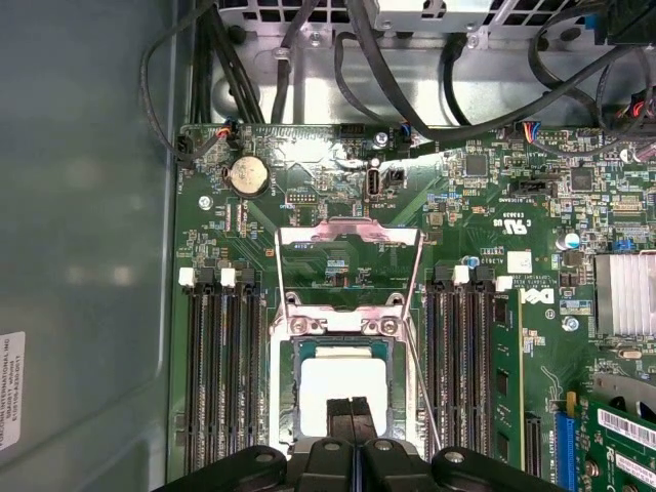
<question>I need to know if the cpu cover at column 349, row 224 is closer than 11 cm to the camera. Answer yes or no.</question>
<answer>No.</answer>
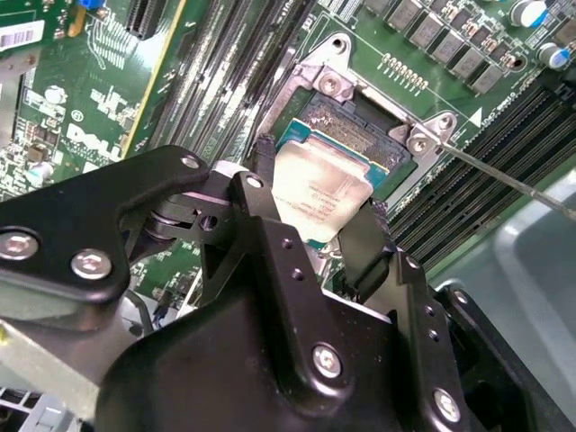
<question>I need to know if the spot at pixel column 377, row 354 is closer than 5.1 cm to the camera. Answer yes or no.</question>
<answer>No.</answer>
